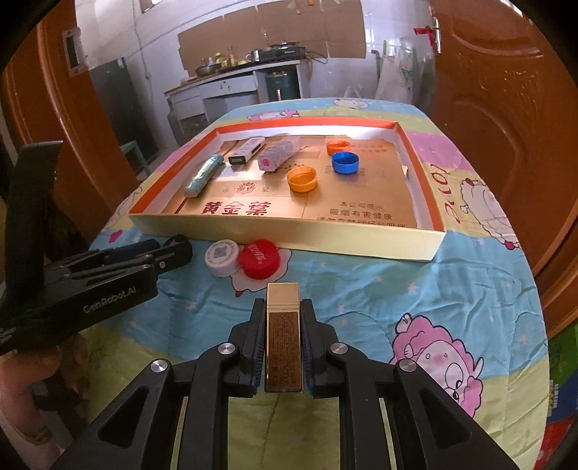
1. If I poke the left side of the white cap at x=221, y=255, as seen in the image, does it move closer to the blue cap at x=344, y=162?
yes
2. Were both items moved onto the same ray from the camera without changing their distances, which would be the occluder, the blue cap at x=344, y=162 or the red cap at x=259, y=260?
the red cap
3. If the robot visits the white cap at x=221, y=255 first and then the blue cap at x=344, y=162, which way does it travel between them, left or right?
right
